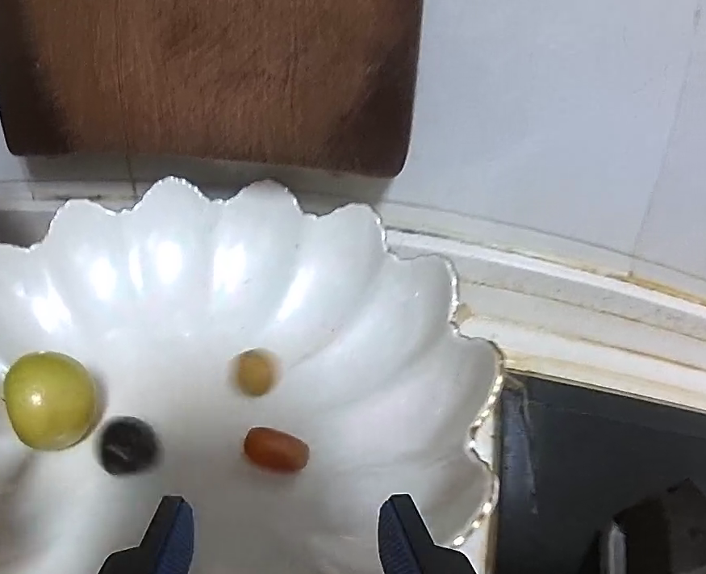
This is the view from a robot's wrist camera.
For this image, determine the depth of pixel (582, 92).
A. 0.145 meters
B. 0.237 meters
B. 0.237 meters
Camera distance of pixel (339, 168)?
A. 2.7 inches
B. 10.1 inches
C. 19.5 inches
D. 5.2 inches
B. 10.1 inches
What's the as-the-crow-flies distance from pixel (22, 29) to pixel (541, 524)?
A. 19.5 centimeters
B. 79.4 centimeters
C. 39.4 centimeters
C. 39.4 centimeters
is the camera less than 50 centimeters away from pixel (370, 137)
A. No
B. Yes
B. Yes
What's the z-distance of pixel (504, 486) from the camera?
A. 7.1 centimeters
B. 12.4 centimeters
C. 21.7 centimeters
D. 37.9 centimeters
C. 21.7 centimeters
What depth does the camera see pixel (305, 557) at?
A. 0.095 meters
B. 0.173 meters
B. 0.173 meters
